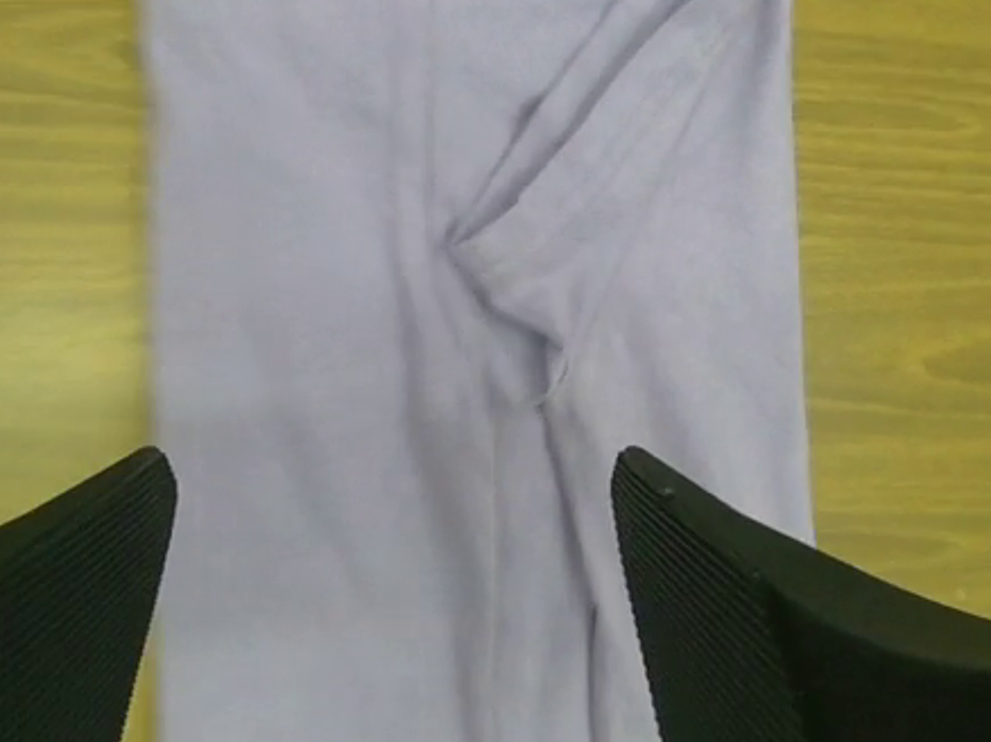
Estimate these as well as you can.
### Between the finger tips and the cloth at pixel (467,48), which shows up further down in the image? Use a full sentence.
The finger tips are further down in the image.

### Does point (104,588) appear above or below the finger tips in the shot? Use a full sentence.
Point (104,588) appears below the finger tips in the shot.

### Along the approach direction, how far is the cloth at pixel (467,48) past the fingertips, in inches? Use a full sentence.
Counting only the direction the gripper points, the cloth at pixel (467,48) is ahead of the jaw tips by 8 in.

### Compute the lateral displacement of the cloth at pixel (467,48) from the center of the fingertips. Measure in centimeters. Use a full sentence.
I need to move sideways to line up with the cloth at pixel (467,48), and the move is 2 cm right.

